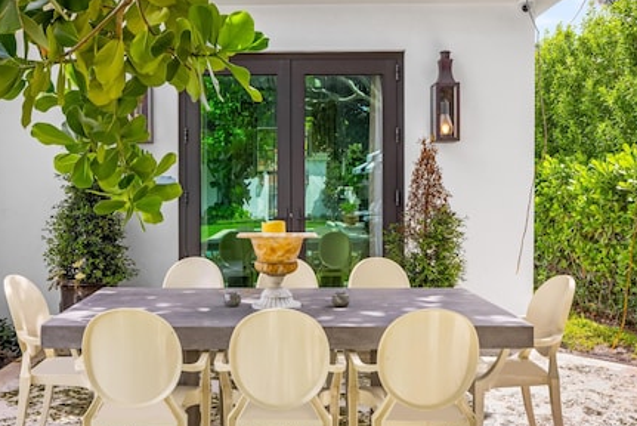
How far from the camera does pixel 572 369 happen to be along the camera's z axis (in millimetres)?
5167

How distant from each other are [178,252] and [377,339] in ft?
10.2

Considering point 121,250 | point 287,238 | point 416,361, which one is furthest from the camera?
point 121,250

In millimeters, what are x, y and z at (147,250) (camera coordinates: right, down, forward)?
(-1552, 341, 5517)

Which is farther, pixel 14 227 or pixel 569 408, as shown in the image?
pixel 14 227

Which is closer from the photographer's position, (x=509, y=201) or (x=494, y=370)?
(x=494, y=370)

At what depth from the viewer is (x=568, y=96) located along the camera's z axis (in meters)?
8.59

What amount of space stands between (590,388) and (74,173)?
4771 mm

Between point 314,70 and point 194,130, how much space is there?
3.90 ft

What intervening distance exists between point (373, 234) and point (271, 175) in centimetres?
106

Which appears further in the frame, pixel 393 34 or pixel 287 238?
pixel 393 34

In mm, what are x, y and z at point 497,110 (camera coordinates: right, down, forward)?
(1576, -910, 5623)

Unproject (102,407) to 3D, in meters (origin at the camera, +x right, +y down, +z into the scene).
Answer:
(-0.95, 0.86, 2.68)

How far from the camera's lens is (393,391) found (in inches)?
99.4

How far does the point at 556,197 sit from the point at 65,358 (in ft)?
18.7

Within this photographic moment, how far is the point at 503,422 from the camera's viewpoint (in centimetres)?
399

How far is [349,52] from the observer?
5.48 meters

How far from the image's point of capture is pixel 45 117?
18.4 ft

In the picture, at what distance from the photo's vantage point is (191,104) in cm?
557

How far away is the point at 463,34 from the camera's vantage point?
5.56 m

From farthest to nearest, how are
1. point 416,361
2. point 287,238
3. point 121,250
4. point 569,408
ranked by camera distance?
point 121,250, point 569,408, point 287,238, point 416,361

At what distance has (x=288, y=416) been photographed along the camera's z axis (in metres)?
2.61

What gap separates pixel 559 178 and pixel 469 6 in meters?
2.66
